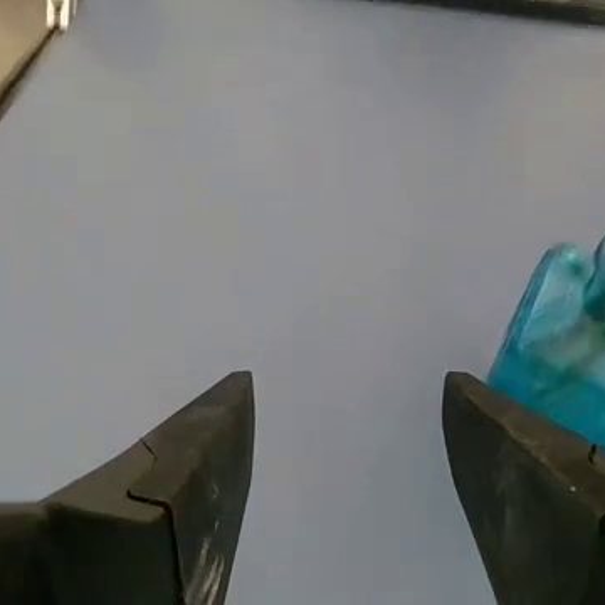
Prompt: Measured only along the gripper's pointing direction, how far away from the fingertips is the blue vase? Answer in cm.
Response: 7.7 cm

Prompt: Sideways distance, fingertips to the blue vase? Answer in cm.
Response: 9.5 cm to the right

